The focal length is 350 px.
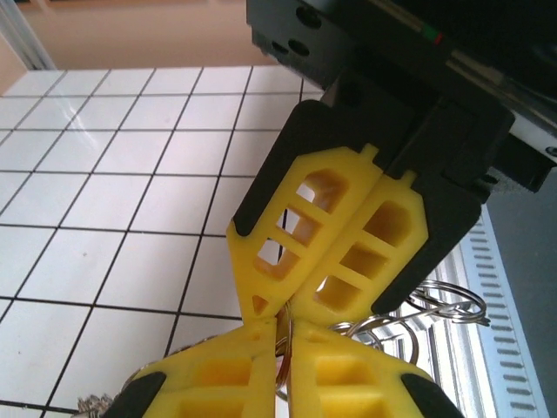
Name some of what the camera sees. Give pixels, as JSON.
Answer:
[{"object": "keyring", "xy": [283, 348]}]

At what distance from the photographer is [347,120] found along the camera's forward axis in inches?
3.22

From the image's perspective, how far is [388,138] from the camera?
8.3 centimetres

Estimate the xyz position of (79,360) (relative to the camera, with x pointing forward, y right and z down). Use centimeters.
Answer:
(34.2, -19.8, 14.9)

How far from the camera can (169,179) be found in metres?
0.49

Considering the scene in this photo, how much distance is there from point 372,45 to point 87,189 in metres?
0.51

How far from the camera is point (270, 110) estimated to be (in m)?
0.57

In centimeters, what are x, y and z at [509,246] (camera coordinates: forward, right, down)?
(37.7, 25.7, 3.9)

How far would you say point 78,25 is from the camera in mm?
708

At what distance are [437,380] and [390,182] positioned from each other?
0.951 ft

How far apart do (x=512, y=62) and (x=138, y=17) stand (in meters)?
0.77

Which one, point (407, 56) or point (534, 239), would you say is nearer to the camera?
point (407, 56)

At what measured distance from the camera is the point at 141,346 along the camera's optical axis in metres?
0.34

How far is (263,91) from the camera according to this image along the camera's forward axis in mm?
603

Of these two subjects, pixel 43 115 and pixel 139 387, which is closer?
pixel 139 387

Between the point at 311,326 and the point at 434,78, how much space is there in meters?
0.07

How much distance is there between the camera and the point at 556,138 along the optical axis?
8.8 centimetres

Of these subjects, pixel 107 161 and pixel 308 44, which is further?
pixel 107 161
